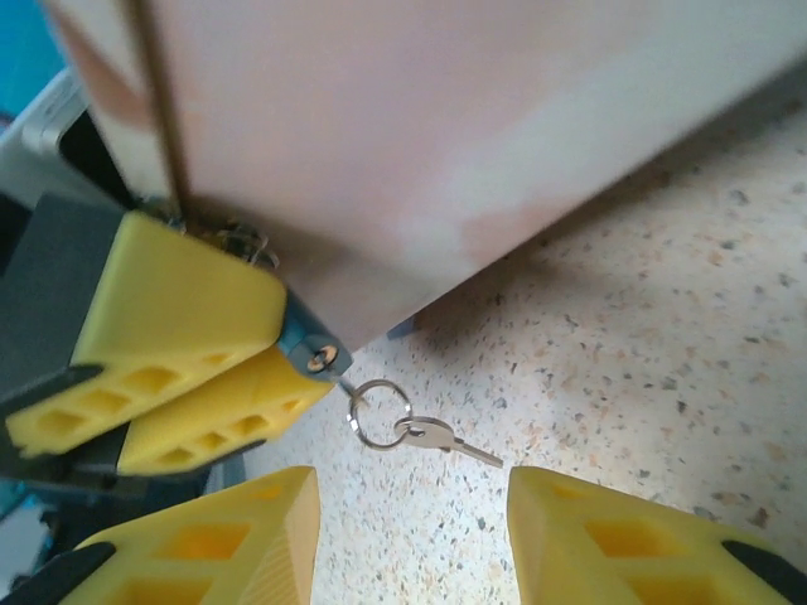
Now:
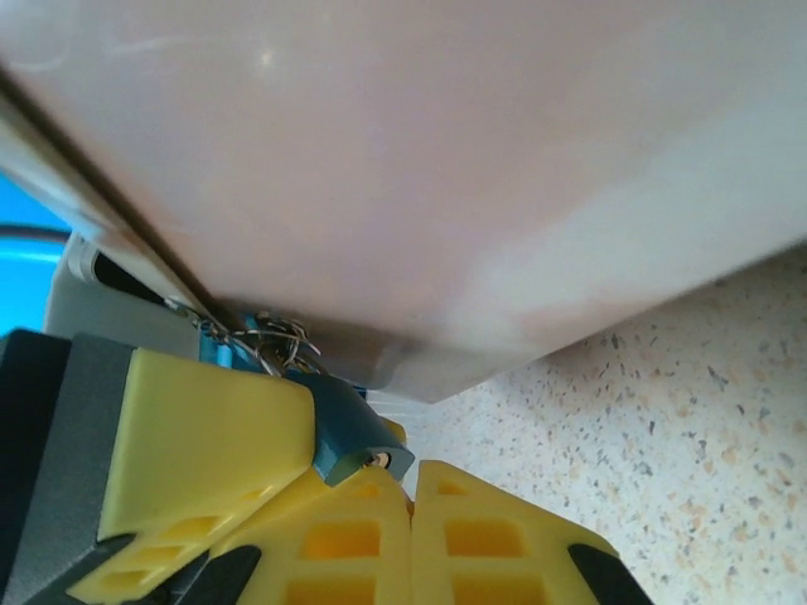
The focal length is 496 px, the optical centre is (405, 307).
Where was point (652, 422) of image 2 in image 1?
[515, 364]
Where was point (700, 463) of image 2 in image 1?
[545, 392]
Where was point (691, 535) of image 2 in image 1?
[527, 451]
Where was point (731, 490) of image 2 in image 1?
[564, 411]
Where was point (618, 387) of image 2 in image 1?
[493, 337]
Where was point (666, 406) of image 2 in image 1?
[528, 349]
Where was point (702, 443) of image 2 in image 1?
[550, 375]
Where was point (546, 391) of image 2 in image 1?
[431, 346]
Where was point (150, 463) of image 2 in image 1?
moved
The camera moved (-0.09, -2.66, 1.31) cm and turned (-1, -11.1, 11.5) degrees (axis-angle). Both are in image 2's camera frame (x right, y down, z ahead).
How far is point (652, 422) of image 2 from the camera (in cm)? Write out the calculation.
Match in image 1: (515, 364)
Lens distortion: small
Without the rotation = (515, 364) rotated by (1, 11.1, -11.5) degrees = (630, 324)
Disparity in y = 324 - 422 = -98 px
Pixels from centre = 324 - 307 = 17 px
Depth = (focal length * move down - pixels from centre * move ahead) / disparity = (496 * (-2.66) - 17 * 1.31) / (-98) = (-1319.36 - 22.27) / (-98) = -1341.63 / (-98) = 13.7 cm
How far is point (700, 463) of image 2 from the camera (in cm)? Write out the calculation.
Match in image 1: (545, 392)
Lens distortion: small
Without the rotation = (545, 392) rotated by (1, 11.1, -11.5) degrees = (670, 348)
Disparity in y = 348 - 463 = -115 px
Pixels from centre = 348 - 307 = 41 px
Depth = (focal length * move down - pixels from centre * move ahead) / disparity = (496 * (-2.66) - 41 * 1.31) / (-115) = (-1319.36 - 53.71) / (-115) = -1373.07 / (-115) = 11.9 cm
